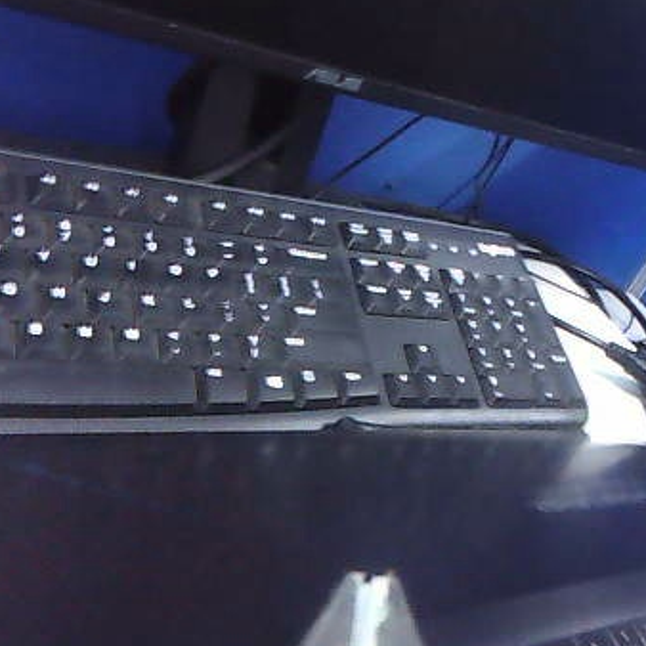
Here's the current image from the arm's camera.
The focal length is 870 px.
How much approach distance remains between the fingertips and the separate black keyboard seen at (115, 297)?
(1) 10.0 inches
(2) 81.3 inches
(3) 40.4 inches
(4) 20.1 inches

1

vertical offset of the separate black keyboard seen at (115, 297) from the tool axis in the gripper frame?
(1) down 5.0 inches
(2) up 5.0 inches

1

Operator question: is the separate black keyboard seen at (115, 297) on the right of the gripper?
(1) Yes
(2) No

2

